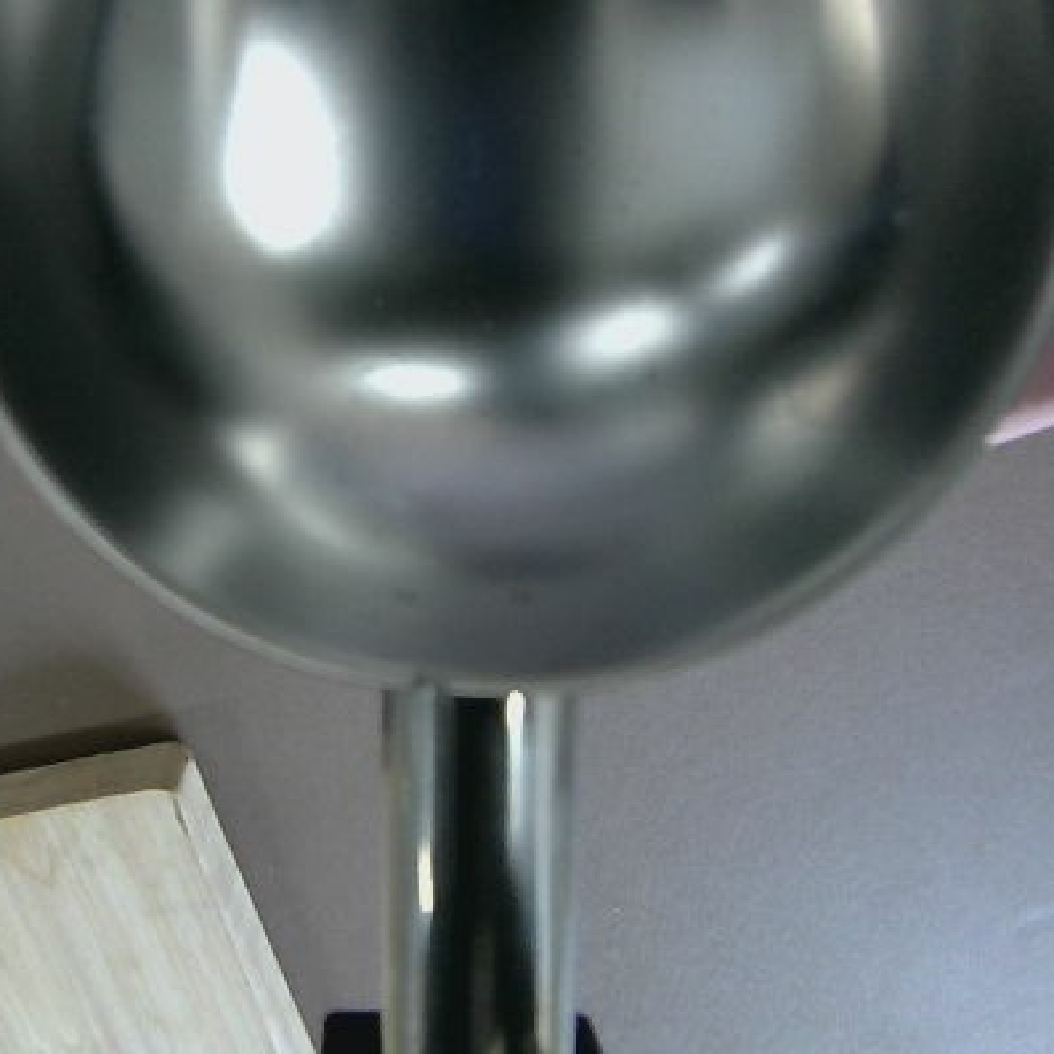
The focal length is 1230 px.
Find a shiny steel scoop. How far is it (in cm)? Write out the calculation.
Location: (503, 211)
Edge pixels: (6, 414), (991, 414)
Size in the image = 991 - 6 = 985 px
True size ≈ 10.0 cm
Depth = focal length · true size / size in the image = 1230 · 10.0 / 985 = 12.5 cm
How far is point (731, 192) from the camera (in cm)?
12.5
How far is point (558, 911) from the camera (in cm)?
11.4
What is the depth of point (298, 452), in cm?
12.1
